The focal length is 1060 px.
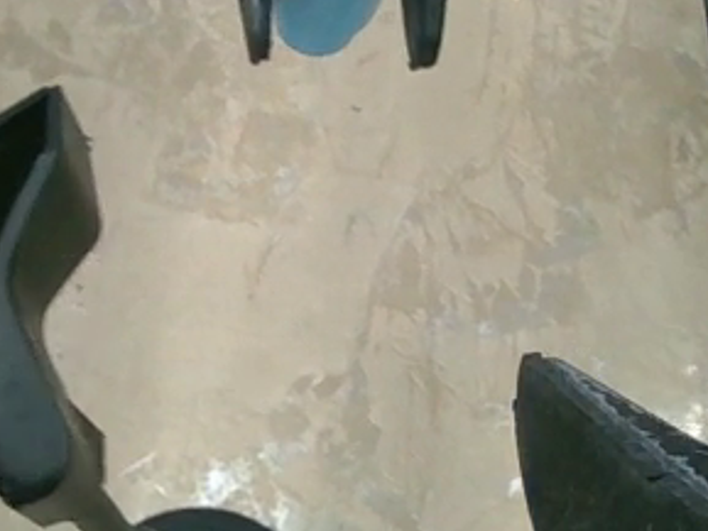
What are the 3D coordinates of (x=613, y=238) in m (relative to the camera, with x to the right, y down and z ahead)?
(0.127, -0.014, 0.537)

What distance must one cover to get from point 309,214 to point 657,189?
0.178 metres

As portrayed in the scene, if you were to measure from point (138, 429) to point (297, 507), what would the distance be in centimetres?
8.2

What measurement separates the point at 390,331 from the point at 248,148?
131 mm

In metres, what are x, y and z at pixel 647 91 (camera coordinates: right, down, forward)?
(0.157, -0.095, 0.581)

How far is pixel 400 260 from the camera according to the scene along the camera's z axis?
529mm

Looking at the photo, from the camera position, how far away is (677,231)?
53.9 cm

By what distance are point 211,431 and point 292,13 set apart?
271mm

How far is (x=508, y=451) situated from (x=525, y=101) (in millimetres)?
198

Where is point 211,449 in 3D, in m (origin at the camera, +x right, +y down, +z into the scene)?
(-0.066, 0.083, 0.481)

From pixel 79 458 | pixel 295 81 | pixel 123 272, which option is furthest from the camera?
pixel 295 81

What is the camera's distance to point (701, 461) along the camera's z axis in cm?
10.9

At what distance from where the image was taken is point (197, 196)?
54.7 centimetres

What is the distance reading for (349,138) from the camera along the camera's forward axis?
566mm

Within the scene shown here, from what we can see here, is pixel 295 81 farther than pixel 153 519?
Yes

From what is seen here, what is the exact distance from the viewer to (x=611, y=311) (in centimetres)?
51.6

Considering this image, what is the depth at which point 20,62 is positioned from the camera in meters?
0.592

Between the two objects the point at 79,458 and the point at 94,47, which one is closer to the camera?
the point at 79,458

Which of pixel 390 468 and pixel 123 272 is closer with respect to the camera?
pixel 390 468

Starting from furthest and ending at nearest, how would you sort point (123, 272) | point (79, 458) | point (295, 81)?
point (295, 81) > point (123, 272) > point (79, 458)

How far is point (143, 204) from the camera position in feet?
1.788

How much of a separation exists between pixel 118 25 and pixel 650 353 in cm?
34.5

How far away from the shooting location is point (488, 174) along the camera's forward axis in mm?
554
